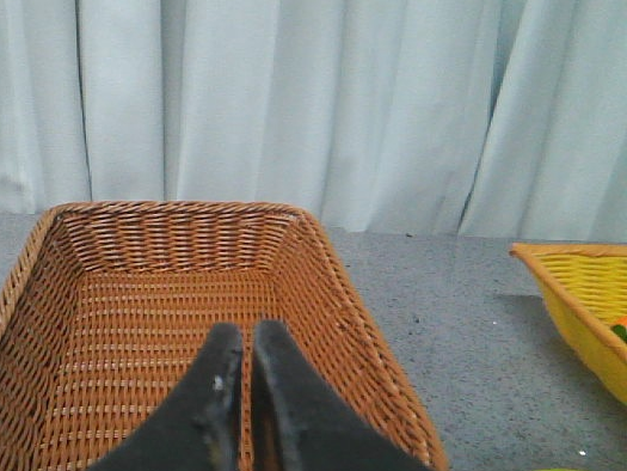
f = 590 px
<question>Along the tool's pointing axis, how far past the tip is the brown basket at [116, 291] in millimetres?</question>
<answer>350</answer>
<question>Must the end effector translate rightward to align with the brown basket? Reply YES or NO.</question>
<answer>NO.</answer>
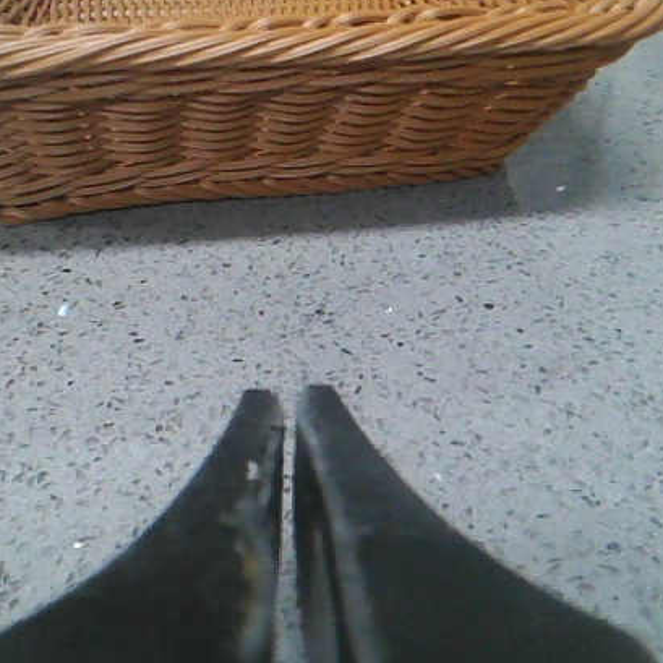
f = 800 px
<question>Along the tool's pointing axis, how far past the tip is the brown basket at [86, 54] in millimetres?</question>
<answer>96</answer>
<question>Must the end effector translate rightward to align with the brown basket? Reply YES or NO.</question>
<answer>NO.</answer>
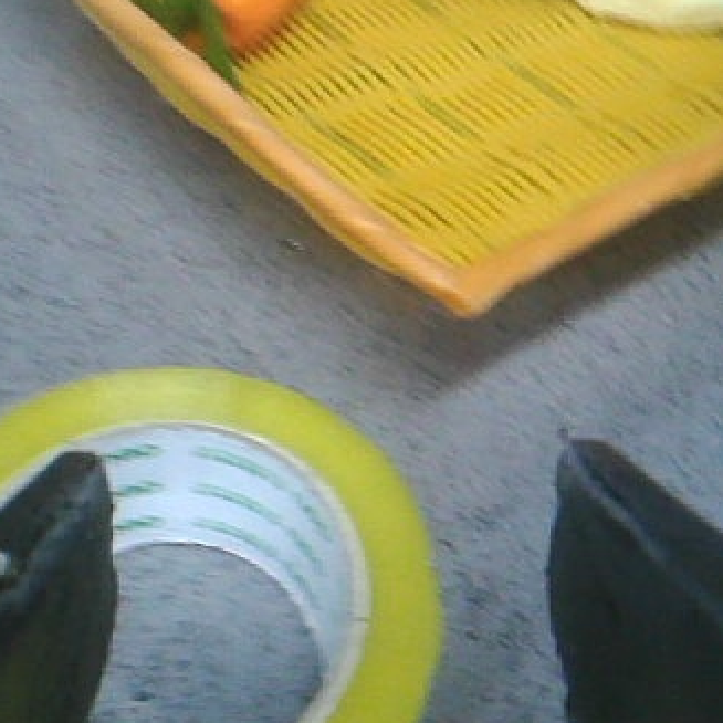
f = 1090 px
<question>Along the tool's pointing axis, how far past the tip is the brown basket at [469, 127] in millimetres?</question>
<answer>297</answer>
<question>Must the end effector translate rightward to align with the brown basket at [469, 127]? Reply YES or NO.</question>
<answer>YES.</answer>
